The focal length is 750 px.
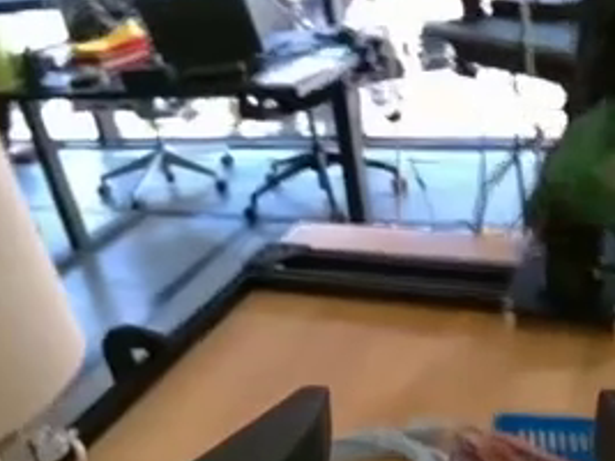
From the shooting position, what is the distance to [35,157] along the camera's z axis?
137.13 inches

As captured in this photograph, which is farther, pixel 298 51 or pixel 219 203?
pixel 219 203

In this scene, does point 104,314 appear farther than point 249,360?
Yes

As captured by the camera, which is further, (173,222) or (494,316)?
(173,222)

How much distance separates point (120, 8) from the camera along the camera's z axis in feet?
9.86

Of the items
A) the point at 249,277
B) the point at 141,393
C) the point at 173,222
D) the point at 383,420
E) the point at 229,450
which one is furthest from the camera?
the point at 173,222

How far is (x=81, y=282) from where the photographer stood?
307.8 cm

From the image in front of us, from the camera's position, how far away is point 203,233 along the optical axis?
332.8 centimetres

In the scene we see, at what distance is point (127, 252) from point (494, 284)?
2.68 metres

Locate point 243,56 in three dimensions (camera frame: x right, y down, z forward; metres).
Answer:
(-0.187, -0.522, 2.341)

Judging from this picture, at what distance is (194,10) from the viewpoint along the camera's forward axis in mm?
2330

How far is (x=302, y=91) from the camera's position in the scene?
7.049 feet

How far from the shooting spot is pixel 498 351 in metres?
0.68

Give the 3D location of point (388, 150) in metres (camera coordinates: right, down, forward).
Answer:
(0.381, -0.366, 3.484)

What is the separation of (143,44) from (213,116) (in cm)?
125.0

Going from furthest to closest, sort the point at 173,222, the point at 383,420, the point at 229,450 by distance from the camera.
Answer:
the point at 173,222 > the point at 383,420 > the point at 229,450

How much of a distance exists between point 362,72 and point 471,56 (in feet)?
3.52

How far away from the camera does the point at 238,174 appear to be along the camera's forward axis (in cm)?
378.5

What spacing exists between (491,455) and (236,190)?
10.866 feet

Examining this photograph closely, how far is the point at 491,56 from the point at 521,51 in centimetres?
9.4

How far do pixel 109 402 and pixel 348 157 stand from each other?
6.090ft

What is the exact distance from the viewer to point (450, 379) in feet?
2.16

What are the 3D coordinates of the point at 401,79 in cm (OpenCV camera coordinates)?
(33.6, -52.5, 263.8)
